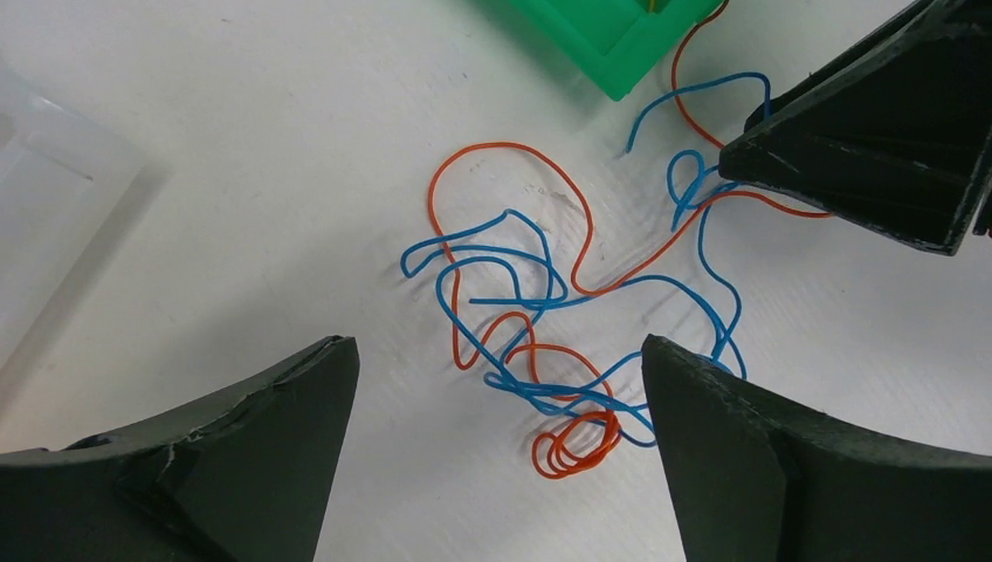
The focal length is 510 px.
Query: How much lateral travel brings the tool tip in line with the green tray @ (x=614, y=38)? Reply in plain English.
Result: Lining my fingers up with the green tray takes a sideways move of 4.1 centimetres right.
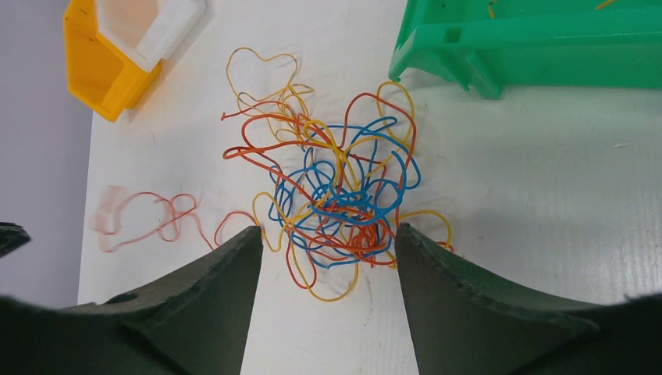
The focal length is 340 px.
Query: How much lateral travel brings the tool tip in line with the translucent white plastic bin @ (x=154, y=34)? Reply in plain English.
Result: Lining my fingers up with the translucent white plastic bin @ (x=154, y=34) takes a sideways move of 21.3 centimetres left.
